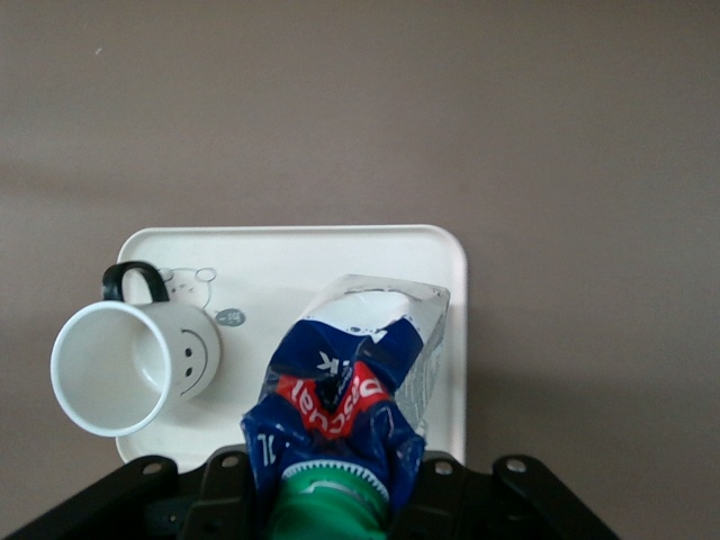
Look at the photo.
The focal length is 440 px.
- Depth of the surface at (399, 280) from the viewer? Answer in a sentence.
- The depth is 35.2 cm.
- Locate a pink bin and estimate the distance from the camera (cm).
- The camera can't see the pink bin from here.
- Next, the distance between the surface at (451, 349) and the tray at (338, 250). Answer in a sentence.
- I'd say 12.5 cm.
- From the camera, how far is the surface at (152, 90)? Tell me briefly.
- Depth: 40.4 cm.
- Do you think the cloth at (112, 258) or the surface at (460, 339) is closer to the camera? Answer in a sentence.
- I can't find the cloth in this picture.
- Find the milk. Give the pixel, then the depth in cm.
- (343, 394), 12.0 cm
